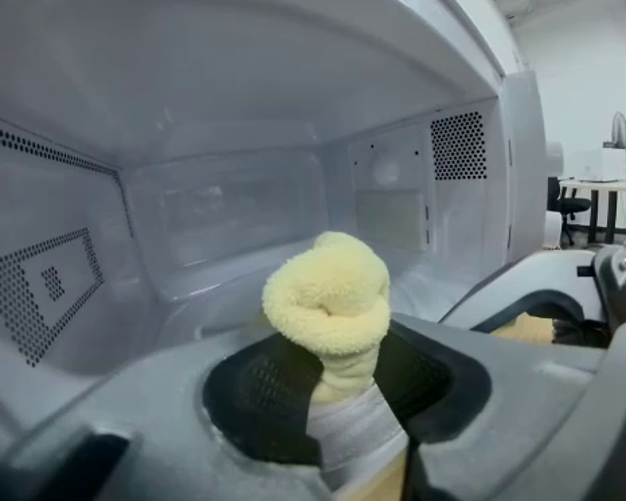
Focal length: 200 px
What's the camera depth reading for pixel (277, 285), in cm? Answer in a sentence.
Relative to the camera, pixel (277, 285) sits at a depth of 8.1 cm.
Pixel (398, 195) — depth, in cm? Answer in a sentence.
The camera is separated from pixel (398, 195) by 20.4 cm.
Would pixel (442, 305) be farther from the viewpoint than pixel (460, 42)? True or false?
True
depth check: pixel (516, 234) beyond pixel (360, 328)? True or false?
True
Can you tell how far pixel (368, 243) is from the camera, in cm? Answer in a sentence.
The camera's distance to pixel (368, 243) comes out to 27.1 cm.
